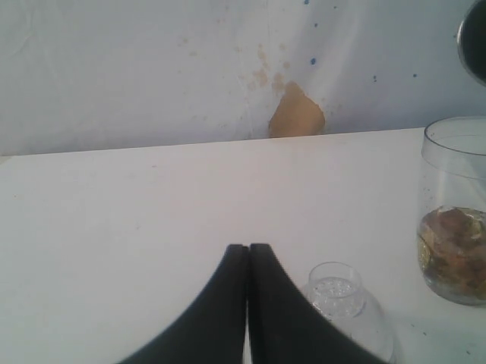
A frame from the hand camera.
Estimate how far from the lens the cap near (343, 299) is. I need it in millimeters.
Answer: Approximately 291mm
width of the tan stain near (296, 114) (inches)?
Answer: Approximately 3.2in
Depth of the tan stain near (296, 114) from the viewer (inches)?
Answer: Approximately 27.3in
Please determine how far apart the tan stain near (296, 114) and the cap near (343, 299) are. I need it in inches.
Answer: Approximately 17.7in
